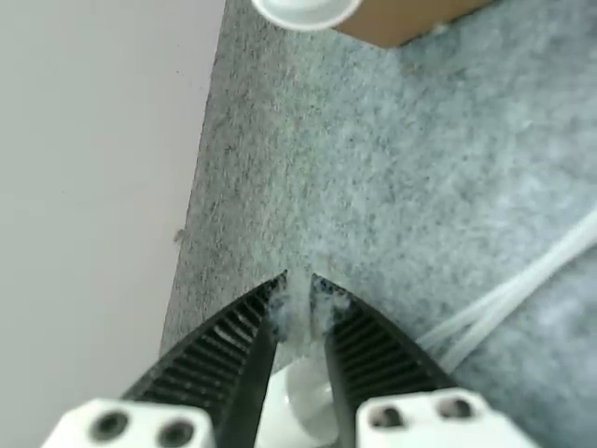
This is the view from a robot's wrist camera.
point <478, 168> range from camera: 117mm.
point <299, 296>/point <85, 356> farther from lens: Point <85, 356>.
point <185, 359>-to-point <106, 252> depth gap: 251mm.
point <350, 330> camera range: 109mm.
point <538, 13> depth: 107mm.
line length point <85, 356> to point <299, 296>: 299mm.
